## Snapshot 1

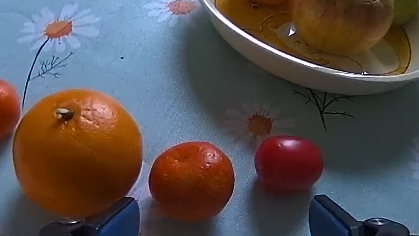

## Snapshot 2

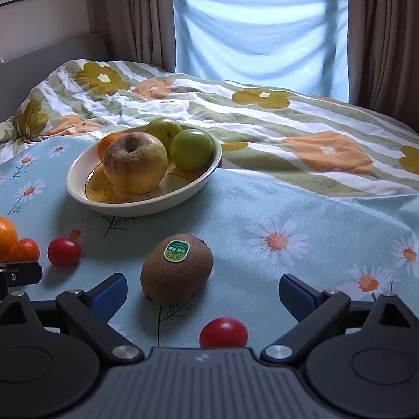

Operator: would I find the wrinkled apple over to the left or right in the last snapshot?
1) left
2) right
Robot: 1
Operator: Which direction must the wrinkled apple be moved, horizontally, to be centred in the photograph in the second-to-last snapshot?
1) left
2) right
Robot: 1
